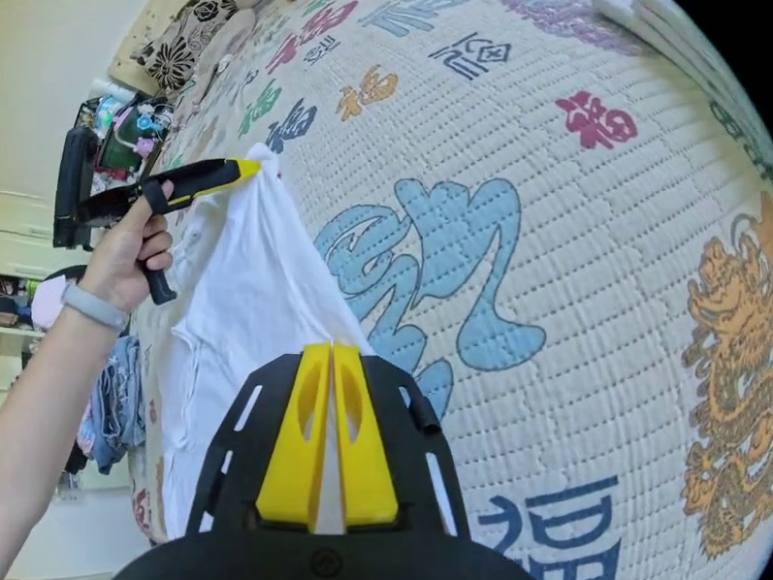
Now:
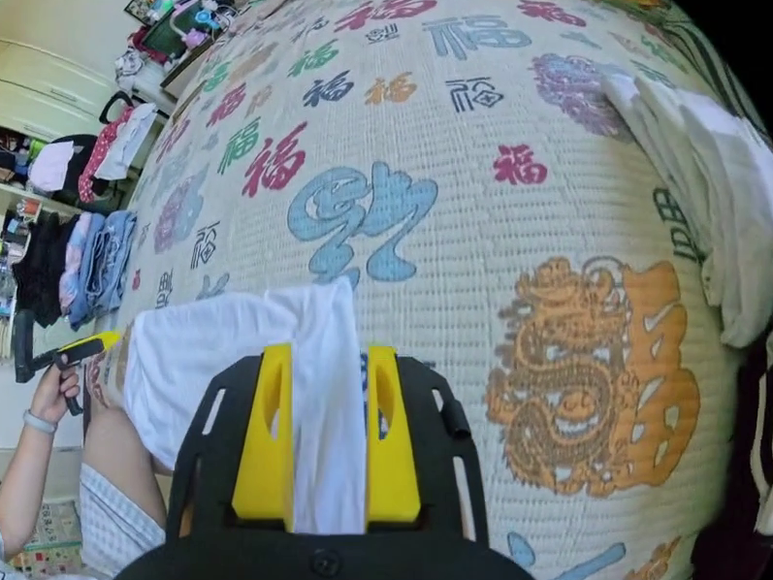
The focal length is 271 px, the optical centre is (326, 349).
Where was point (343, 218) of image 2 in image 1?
[386, 283]
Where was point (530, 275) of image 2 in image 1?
[697, 283]
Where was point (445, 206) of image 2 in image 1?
[542, 210]
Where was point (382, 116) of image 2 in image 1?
[374, 124]
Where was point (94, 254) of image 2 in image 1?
[103, 393]
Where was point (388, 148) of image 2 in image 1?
[406, 158]
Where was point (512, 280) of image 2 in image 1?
[682, 299]
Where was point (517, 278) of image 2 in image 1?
[686, 294]
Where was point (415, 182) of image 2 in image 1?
[475, 190]
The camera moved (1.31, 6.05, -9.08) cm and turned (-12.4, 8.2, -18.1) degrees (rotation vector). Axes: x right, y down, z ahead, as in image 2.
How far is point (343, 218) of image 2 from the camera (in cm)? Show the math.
Same point in image 1: (386, 283)
Lens distortion: too large to triangulate
Depth ≈ 23.5 cm
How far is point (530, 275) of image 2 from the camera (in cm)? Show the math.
Same point in image 1: (697, 283)
Lens distortion: too large to triangulate
Depth ≈ 15.3 cm
